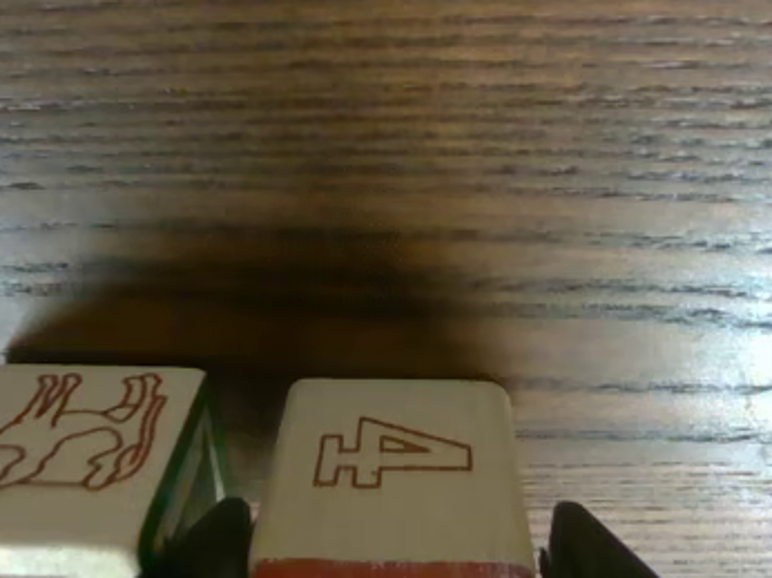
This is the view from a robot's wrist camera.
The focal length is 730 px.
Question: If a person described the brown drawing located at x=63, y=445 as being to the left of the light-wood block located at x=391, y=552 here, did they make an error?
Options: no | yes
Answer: no

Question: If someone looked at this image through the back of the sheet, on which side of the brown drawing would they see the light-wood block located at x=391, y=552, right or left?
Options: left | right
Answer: left

